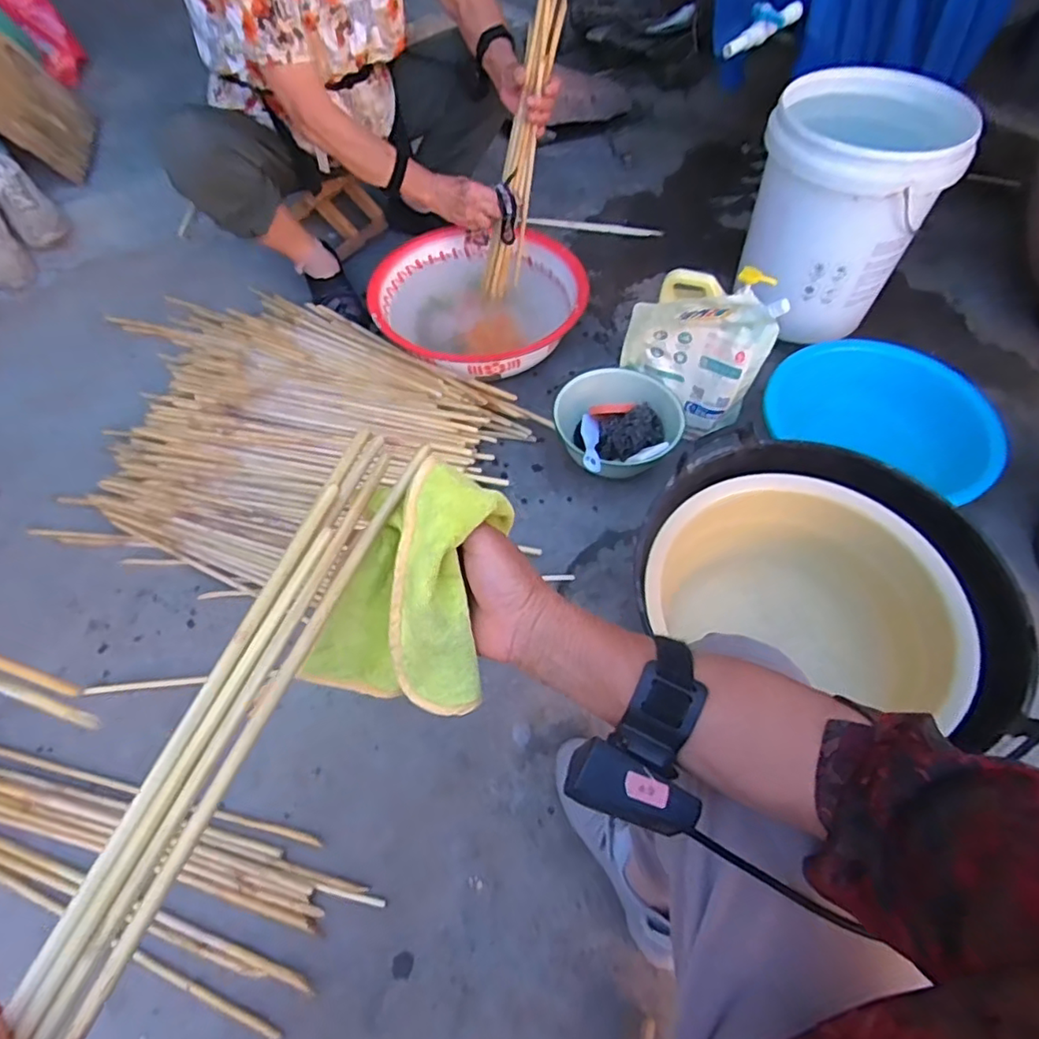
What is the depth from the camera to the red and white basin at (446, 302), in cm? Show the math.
Edge pixels: (365, 295), (590, 295)
True size across the line of sight ≈ 42.5 cm
Size in the image = 590 − 365 = 225 px
Focal length ≈ 600 px
Distance = focal length × true size ÷ size in the image = 600 × 42.5 ÷ 225 = 113.3 cm
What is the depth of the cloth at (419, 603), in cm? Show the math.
Edge pixels: (494, 490), (384, 698)
True size across the line of sight ≈ 14.7 cm
Size in the image = √((494 − 384)² + (698 − 490)²) = 235 px
Distance = focal length × true size ÷ size in the image = 600 × 14.7 ÷ 235 = 37.5 cm
